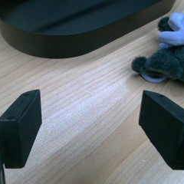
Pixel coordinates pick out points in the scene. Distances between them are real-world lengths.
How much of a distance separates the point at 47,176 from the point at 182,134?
0.090 meters

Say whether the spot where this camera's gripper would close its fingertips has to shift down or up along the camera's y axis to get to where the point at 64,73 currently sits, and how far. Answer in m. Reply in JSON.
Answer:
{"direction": "up", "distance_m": 0.026}

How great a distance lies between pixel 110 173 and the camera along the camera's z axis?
0.120 metres

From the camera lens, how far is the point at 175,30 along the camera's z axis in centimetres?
17.5

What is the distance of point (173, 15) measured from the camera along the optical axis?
0.177 metres

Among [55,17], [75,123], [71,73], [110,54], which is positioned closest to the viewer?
[75,123]

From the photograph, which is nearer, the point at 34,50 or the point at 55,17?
the point at 34,50

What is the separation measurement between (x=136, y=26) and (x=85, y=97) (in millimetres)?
131

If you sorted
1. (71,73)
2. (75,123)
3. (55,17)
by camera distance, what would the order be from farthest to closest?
(55,17) → (71,73) → (75,123)

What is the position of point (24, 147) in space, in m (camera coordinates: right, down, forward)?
(-0.030, 0.024, 0.070)

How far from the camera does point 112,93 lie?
16.3 centimetres

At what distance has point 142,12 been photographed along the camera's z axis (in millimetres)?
213

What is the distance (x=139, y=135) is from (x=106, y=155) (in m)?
0.033

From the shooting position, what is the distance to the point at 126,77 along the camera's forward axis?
178 millimetres

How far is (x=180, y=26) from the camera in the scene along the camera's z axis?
6.69 inches

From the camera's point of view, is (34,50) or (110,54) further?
(110,54)

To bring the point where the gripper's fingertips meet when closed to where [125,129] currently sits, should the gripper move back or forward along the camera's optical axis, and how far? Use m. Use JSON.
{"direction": "forward", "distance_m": 0.028}

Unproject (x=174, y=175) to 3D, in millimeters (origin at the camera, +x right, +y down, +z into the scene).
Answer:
(59, 60, 127)

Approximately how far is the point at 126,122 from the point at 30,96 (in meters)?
0.090

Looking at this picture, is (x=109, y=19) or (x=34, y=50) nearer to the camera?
(x=34, y=50)

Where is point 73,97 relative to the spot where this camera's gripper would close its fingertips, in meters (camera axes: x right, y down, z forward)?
(-0.016, -0.003, 0.040)

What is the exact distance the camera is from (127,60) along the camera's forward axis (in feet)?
0.633

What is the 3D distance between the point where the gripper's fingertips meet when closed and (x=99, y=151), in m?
0.042

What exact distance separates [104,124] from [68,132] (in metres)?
0.031

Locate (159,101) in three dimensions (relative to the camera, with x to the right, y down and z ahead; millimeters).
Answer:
(33, 5, 86)

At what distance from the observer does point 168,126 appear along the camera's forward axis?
0.254ft
